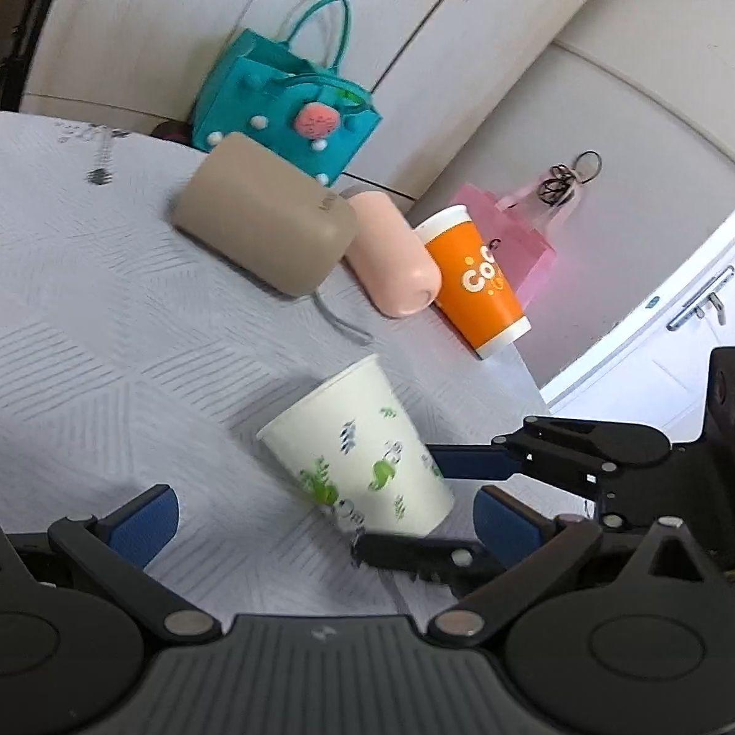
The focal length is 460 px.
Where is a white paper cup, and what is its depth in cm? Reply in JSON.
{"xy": [347, 442], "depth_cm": 18.9}
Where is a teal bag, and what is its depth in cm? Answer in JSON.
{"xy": [292, 104], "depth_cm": 66.9}
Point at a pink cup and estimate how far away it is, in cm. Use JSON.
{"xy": [389, 258], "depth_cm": 34.7}
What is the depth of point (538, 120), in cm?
94.9
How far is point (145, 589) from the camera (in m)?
0.07
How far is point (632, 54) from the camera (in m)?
0.70
